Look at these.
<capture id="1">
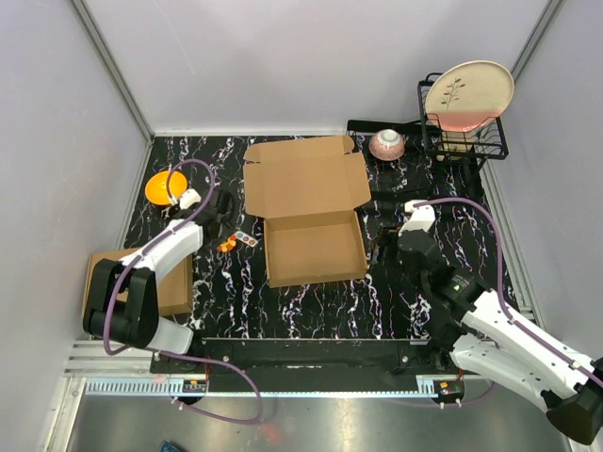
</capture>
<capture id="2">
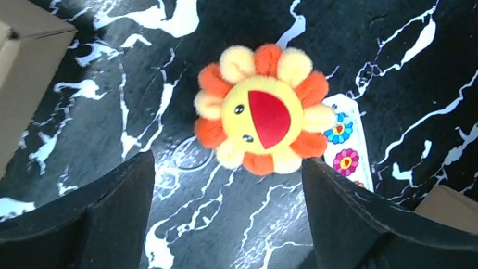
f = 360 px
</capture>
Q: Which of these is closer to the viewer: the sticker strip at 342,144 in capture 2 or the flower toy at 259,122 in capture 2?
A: The flower toy
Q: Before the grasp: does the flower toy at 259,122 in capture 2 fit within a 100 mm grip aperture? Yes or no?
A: Yes
